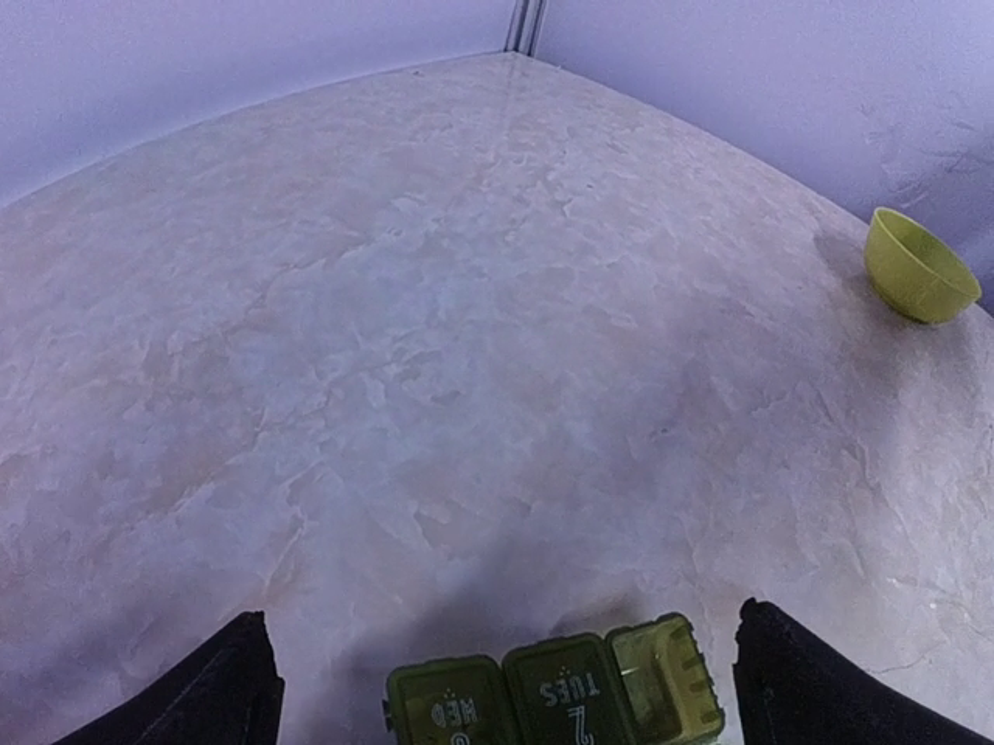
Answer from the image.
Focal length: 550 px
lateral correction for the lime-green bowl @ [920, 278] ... Right
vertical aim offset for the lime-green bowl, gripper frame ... Up 1.2 cm
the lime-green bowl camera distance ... 31.1 cm
